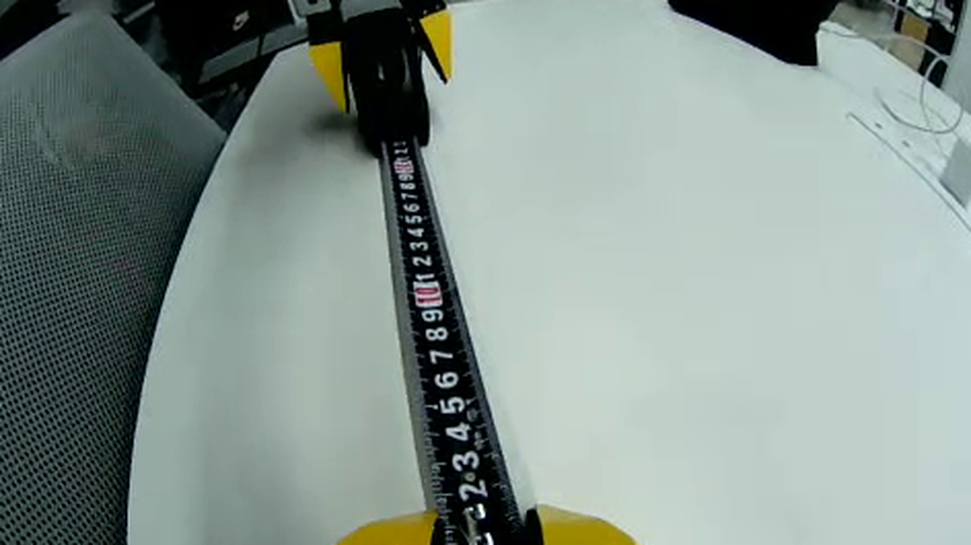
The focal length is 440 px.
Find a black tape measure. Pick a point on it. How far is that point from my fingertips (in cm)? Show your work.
Where the fingertips would meet: pixel (486, 506), depth ≈ 12.5 cm
Black tape measure: pixel (472, 496), depth ≈ 12.2 cm
Ahead = object depth − fingertip depth = 12.2 − 12.5 = -0.3 cm
Right of the fingertips ≈ -0.4 cm
Down from the fingertips ≈ -0.5 cm
Distance = √(ahead² + right² + down²) = √((-0.3)² + (-0.4)² + (-0.5)²) = 0.7 cm
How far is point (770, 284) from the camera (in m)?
0.169
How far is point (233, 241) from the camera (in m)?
0.230
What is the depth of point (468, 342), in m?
0.158
